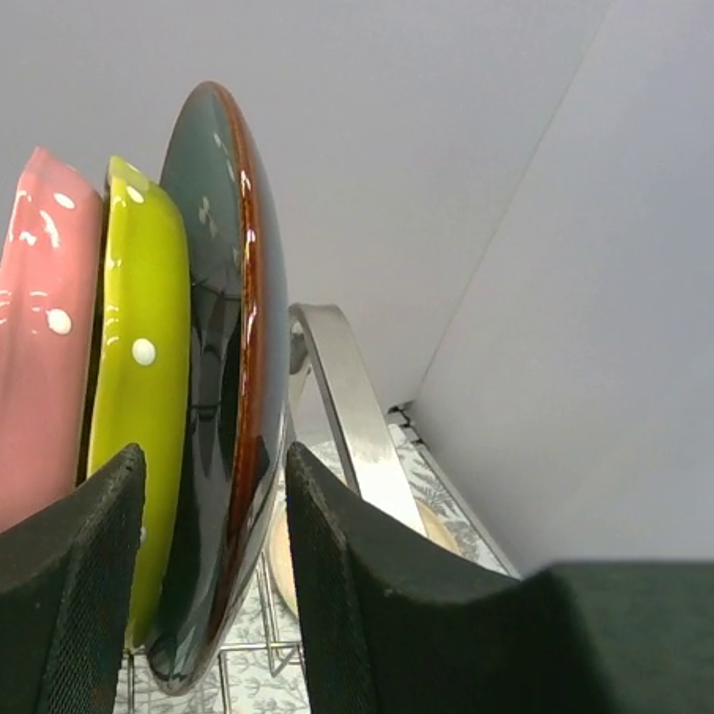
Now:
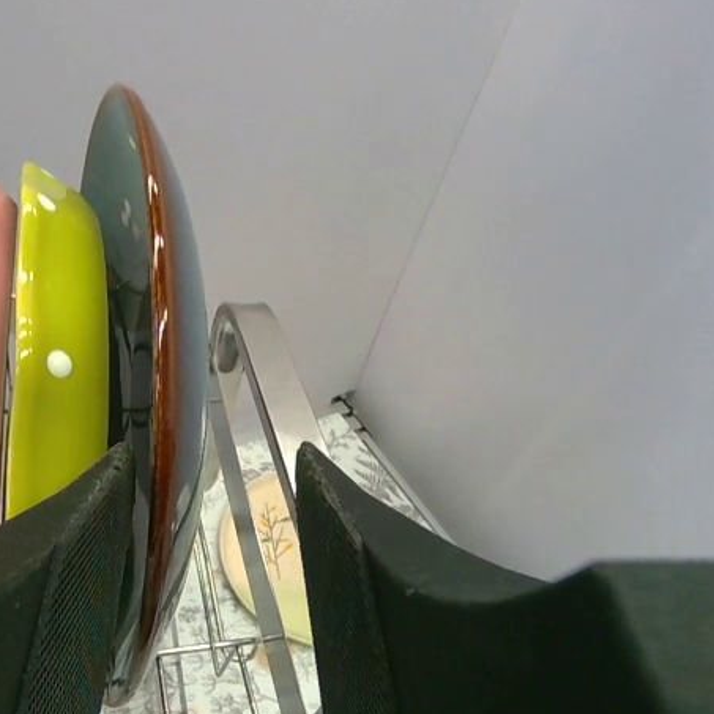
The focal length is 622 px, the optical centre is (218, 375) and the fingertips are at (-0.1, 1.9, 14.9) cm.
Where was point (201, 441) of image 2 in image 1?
[279, 436]
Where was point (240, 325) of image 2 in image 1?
[311, 326]
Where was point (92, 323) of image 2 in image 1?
[174, 315]
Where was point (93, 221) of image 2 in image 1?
[177, 214]
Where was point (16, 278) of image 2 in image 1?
[104, 266]
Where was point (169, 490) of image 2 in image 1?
[249, 481]
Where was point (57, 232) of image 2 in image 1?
[144, 223]
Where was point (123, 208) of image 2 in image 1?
[201, 205]
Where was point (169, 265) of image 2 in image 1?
[259, 258]
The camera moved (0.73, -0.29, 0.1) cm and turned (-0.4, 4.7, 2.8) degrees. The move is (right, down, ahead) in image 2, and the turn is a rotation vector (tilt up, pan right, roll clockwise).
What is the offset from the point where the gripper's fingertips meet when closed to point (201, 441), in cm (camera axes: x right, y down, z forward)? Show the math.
Match in image 1: (279, 436)
Lens distortion: small
Corrected for the turn = (279, 436) rotated by (0.4, -4.7, -2.8) degrees = (231, 430)
Shift in x = 231 − 201 = 30 px
Pixels from centre = 231 − 218 = 13 px
Depth = (focal length × move right − pixels from centre × move ahead) ÷ shift = (622 × 0.73 − 13 × 0.1) ÷ 30 = (454.06 − 1.3) ÷ 30 = 452.76 ÷ 30 = 15.1 cm
Right of the camera = (x − centre x) × depth ÷ focal length = (201 − 218) × 15.1 ÷ 622 = -0.4 cm
Down from the camera = (y − centre y) × depth ÷ focal length = (441 − 375) × 15.1 ÷ 622 = 1.6 cm
From the fingertips = (right, down, depth) − fingertips = (-0.4, 1.6, 15.1) − (-0.1, 1.9, 14.9) = (-0.3, -0.3, 0.2) cm
Is that point where the fingertips would close? yes
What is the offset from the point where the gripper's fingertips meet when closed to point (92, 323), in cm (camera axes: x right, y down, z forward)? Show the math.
Match in image 1: (174, 315)
Lens distortion: small
Corrected for the turn = (174, 315) rotated by (0.4, -4.7, -2.8) degrees = (119, 314)
Shift in x = 119 − 92 = 27 px
Pixels from centre = 119 − 218 = -99 px
Depth = (focal length × move right − pixels from centre × move ahead) ÷ shift = (622 × 0.73 − (-99) × 0.1) ÷ 27 = (454.06 − (-9.9)) ÷ 27 = 463.96 ÷ 27 = 17.2 cm
Right of the camera = (x − centre x) × depth ÷ focal length = (92 − 218) × 17.2 ÷ 622 = -3.5 cm
Down from the camera = (y − centre y) × depth ÷ focal length = (323 − 375) × 17.2 ÷ 622 = -1.4 cm
From the fingertips = (right, down, depth) − fingertips = (-3.5, -1.4, 17.2) − (-0.1, 1.9, 14.9) = (-3.4, -3.3, 2.3) cm
Is that point where the fingertips would close? no
